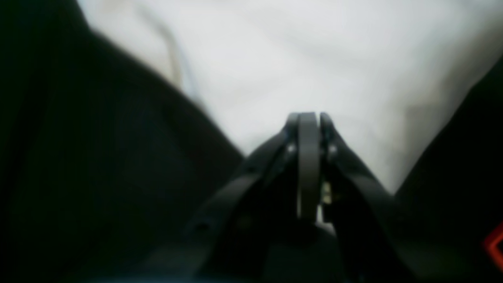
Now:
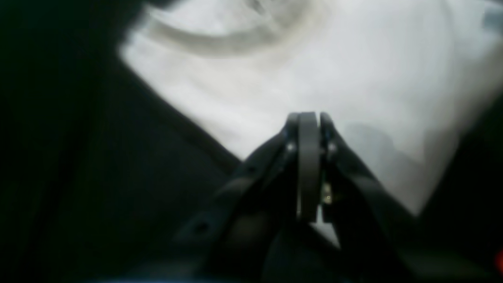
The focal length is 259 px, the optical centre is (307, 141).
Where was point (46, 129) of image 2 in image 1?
out of view
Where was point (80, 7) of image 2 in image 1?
out of view
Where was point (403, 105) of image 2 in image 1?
[391, 74]
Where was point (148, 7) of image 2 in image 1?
out of view
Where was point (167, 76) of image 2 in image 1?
[129, 30]
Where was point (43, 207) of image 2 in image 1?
out of view
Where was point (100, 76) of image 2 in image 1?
[52, 27]
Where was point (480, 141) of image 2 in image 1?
[468, 116]
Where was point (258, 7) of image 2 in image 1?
out of view
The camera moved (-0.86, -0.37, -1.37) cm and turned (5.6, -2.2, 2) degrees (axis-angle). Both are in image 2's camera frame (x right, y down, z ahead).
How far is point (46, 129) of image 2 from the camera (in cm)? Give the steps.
Match in image 1: out of view, so can't triangulate
Depth ≈ 20.3 cm
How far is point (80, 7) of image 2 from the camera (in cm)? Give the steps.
Match in image 1: out of view, so can't triangulate
Depth ≈ 21.3 cm
